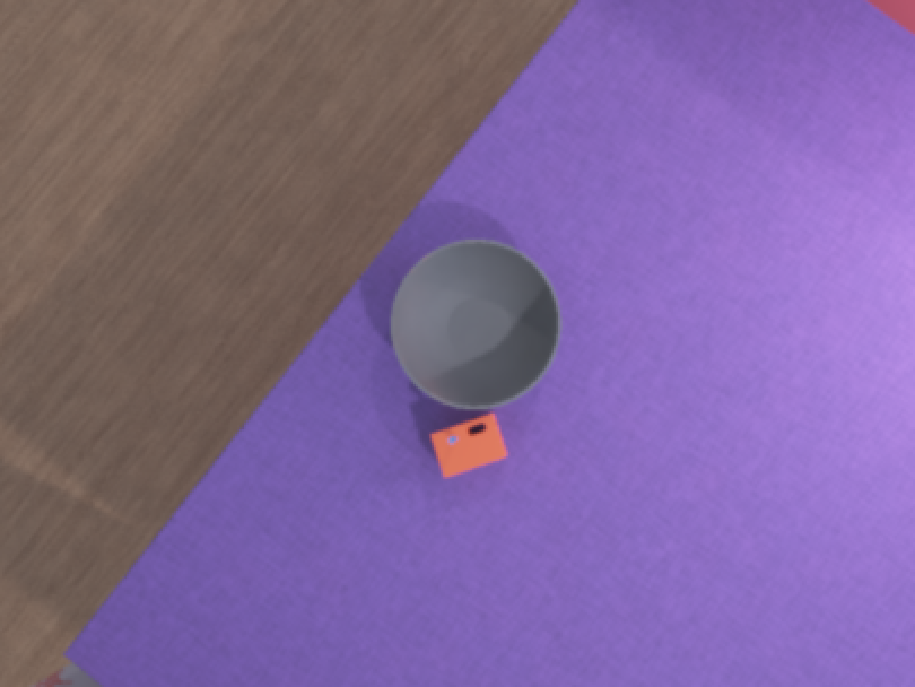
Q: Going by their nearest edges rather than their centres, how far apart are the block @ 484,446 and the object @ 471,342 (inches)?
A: 0.4
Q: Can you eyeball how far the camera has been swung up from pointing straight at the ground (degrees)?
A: 5
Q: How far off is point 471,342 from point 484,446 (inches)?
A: 4.9
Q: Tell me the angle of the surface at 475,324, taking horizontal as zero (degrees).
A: 0
